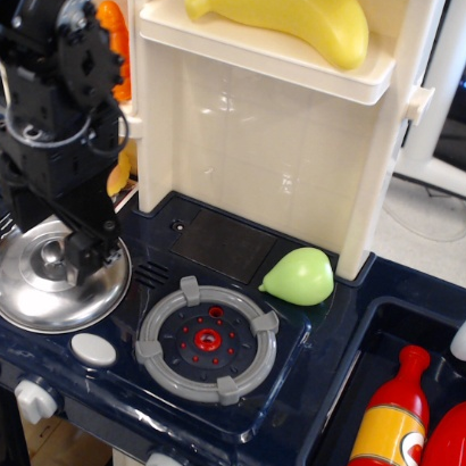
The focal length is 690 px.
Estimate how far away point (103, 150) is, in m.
0.361
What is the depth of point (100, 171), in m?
0.372
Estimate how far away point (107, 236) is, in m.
0.348
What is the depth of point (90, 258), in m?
0.374
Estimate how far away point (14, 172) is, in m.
0.391
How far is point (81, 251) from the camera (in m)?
0.363
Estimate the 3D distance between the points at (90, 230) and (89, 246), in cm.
0.8
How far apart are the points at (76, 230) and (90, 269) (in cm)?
4.0
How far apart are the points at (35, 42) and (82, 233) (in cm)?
12.5
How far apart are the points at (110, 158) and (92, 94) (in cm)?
6.1
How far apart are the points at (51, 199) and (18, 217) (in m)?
0.065
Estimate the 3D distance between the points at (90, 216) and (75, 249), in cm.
2.1
